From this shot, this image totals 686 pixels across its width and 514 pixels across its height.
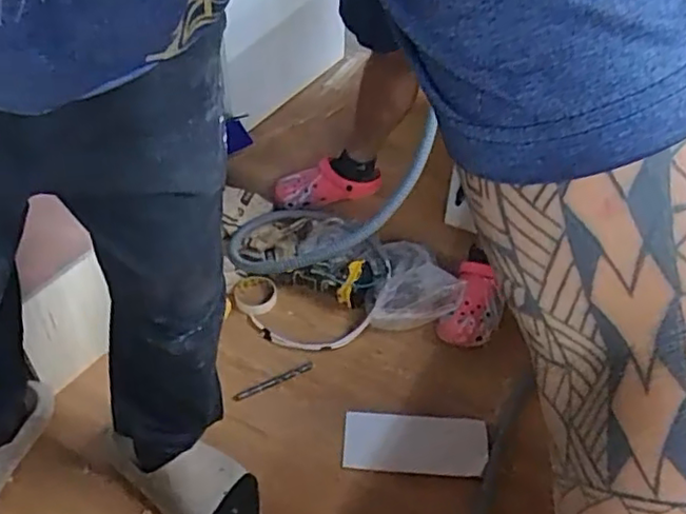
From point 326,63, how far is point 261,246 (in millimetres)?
831

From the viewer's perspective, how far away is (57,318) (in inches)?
44.33

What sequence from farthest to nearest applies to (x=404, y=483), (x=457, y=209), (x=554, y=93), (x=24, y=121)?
(x=457, y=209) → (x=404, y=483) → (x=24, y=121) → (x=554, y=93)

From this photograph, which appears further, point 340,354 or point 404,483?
point 340,354

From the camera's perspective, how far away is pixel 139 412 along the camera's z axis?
0.939 m

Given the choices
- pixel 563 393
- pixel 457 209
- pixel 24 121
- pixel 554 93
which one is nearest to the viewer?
pixel 554 93

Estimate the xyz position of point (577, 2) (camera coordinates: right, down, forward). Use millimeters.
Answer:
(70, -76, 203)

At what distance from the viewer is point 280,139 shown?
1.787 m

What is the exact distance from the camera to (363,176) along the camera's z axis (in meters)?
1.550

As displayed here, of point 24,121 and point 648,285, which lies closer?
point 648,285

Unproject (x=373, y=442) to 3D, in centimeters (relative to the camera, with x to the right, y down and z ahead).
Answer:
(5.1, 31.3, 114.0)

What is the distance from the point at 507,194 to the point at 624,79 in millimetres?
51

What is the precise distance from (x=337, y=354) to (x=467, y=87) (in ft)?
3.522

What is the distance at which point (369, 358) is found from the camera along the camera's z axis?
1278 mm

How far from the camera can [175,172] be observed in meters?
0.645

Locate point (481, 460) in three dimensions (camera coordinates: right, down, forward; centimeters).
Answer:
(22.6, 33.3, 110.6)

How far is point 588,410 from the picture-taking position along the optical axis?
250 millimetres

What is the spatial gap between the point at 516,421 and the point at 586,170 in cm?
98.7

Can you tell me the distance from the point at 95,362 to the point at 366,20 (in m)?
0.788

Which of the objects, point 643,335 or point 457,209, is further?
point 457,209

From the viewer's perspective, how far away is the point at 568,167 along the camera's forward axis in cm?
21.6

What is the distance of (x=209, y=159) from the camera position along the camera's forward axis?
2.184 feet
